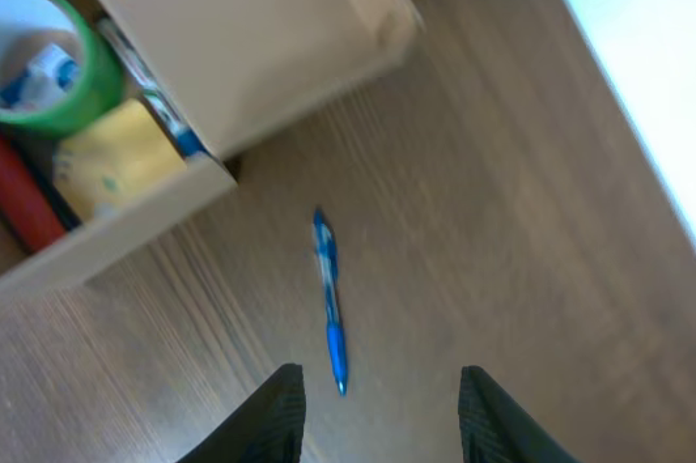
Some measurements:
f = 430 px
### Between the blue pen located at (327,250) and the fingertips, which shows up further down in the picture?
The fingertips

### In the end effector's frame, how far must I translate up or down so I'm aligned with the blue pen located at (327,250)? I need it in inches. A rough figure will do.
Down by 3 in

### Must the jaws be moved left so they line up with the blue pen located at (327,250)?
Yes

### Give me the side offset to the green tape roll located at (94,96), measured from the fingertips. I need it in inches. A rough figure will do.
Left by 8 in

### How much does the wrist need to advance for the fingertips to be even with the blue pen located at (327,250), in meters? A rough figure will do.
0.23 m

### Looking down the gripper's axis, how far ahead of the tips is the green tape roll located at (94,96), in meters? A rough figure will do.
0.22 m

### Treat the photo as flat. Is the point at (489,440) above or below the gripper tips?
Below

